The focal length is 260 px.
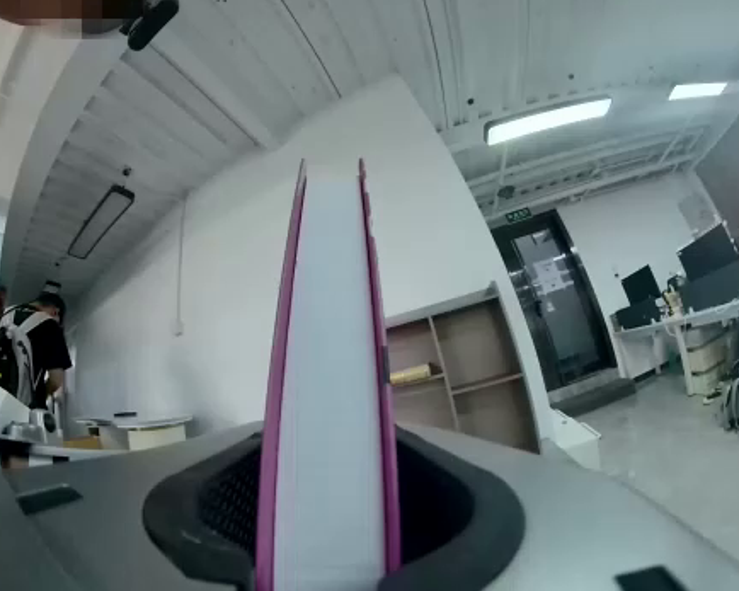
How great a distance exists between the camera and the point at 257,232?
146.0 centimetres

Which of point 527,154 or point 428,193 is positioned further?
point 527,154

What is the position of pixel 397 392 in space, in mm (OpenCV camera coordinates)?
(119, 394, 1016)

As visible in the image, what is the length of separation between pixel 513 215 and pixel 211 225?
327.6cm

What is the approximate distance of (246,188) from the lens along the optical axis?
5.262 feet

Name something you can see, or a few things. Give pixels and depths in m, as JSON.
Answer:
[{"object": "book", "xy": [329, 399], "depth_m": 0.073}]

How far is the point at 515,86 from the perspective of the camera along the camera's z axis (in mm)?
1601

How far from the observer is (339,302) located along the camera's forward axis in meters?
0.084

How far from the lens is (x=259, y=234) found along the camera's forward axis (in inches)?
57.10

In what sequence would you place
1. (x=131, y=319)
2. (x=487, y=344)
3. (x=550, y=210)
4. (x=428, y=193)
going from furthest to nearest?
(x=550, y=210), (x=131, y=319), (x=428, y=193), (x=487, y=344)

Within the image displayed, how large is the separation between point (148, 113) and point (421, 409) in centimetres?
235.5

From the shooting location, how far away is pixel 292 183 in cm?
146.2

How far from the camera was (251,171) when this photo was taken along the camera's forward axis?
163.4 cm

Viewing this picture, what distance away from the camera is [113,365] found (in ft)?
5.859

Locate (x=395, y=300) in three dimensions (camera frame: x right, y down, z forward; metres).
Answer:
(0.114, 0.022, 1.108)

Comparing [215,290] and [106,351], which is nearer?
[215,290]

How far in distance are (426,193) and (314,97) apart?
1.142 meters

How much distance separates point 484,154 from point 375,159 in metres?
1.643
